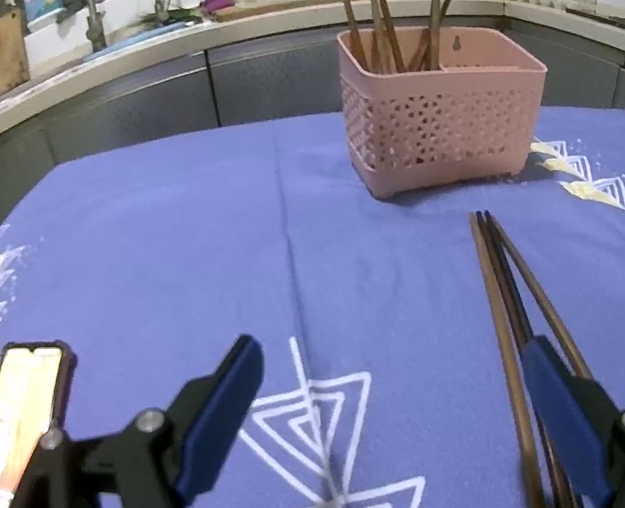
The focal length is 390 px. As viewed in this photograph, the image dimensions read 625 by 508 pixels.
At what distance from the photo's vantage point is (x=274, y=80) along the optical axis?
740 mm

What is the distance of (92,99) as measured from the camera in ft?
2.089

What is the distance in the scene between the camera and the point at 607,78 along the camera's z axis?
567mm

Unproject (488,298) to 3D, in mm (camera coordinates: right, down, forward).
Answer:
(106, 28, 217)

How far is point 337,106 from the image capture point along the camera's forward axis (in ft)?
2.657

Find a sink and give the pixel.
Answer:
(146,36)

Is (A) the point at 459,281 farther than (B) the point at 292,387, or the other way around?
(A) the point at 459,281

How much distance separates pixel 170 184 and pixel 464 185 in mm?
284

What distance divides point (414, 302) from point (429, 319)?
15 mm

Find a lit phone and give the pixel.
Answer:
(26, 432)

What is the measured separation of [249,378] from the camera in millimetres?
105

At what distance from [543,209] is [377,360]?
0.192m

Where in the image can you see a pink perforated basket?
[441,127]

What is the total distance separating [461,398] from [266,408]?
0.329ft

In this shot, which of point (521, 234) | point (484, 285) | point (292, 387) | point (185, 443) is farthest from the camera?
point (521, 234)

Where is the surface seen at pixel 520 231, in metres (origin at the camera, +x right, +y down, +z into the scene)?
(0.154, -0.017, 0.256)

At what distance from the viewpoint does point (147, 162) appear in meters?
0.429

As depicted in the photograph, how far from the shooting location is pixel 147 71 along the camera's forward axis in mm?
647

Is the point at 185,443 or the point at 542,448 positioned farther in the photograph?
the point at 542,448

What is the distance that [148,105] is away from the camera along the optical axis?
0.687 meters
